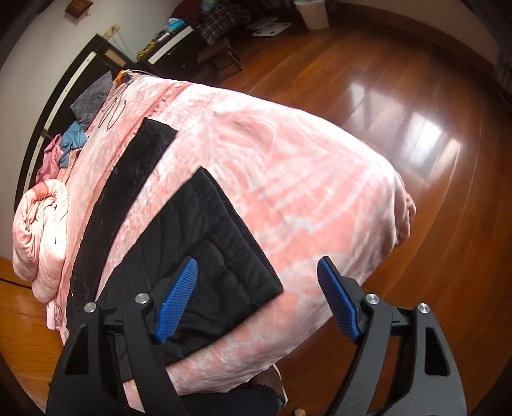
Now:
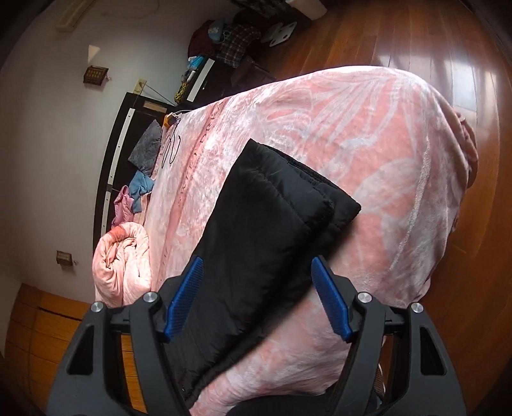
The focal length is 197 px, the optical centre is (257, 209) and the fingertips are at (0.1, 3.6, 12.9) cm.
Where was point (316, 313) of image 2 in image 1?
[230, 350]
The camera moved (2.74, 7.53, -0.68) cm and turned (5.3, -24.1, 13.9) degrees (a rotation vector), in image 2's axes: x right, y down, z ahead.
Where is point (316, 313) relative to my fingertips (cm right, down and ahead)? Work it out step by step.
Same point in image 1: (230, 350)
Lens distortion: too large to triangulate
Depth ≈ 16.7 cm
Right of the camera ≈ 5.8 cm
Down from the camera ≈ 10.2 cm
Offset = (right, down, depth) − fingertips = (5.8, 10.2, 16.7) − (0.1, 3.6, 12.9) = (5.7, 6.6, 3.8) cm
Between the fingers? no
